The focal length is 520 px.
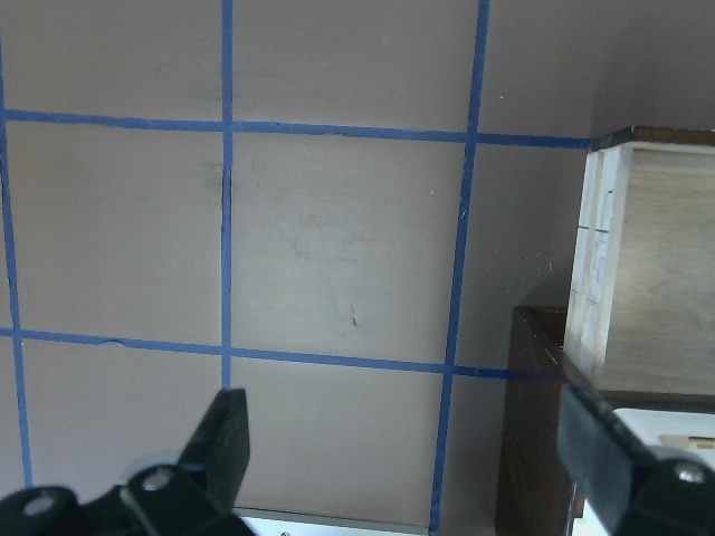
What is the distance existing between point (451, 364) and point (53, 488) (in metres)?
0.474

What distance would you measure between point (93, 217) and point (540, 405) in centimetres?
48.3

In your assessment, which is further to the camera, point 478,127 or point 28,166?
point 28,166

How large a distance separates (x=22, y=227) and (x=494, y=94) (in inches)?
20.29

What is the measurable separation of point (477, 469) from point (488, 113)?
0.373m

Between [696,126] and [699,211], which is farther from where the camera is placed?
[696,126]

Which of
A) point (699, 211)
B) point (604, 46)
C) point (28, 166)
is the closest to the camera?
point (699, 211)

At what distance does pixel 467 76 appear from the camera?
501 mm

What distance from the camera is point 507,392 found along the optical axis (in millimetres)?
538

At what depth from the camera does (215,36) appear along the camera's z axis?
0.515 metres

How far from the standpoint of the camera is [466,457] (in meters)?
0.556

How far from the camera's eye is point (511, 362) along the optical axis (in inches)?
20.79

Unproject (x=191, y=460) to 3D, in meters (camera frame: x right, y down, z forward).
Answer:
(-0.035, 0.040, 0.105)

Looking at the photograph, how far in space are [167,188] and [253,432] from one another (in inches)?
11.04

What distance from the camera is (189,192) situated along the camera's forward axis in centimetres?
53.9

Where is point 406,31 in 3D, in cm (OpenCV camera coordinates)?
(4.2, -22.8, 50.0)

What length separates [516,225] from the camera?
517 mm

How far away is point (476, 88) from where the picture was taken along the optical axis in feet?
1.646

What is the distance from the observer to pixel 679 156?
0.378 metres

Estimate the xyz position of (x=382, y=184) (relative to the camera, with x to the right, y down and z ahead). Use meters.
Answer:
(0.020, -0.083, 0.522)

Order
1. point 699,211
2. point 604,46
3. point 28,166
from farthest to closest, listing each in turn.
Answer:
point 28,166
point 604,46
point 699,211

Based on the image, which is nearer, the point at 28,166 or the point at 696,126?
the point at 696,126

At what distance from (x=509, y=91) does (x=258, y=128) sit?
251 millimetres
